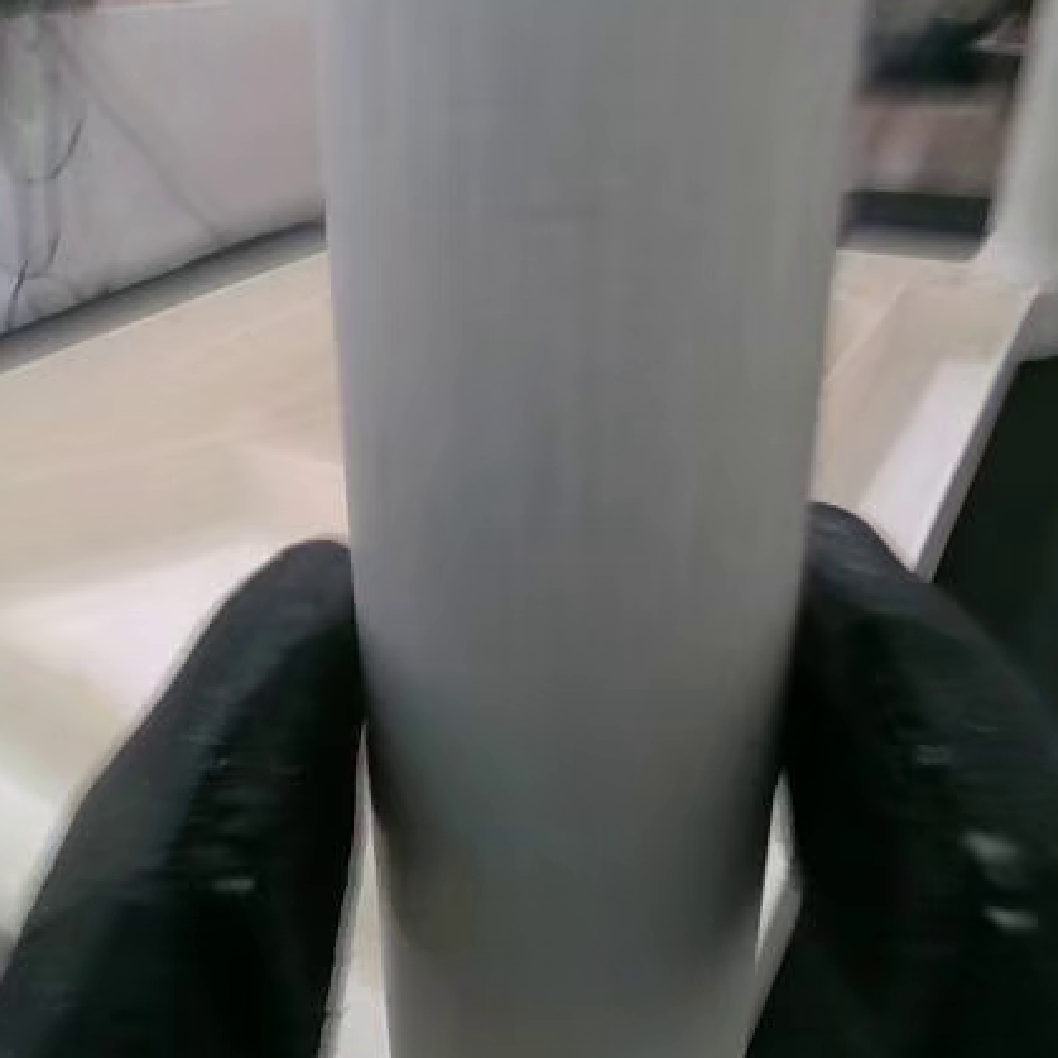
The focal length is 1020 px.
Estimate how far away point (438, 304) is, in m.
0.064
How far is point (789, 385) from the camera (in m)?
0.067
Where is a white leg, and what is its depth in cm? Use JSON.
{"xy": [592, 51], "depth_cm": 5.8}
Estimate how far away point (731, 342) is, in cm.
6.3
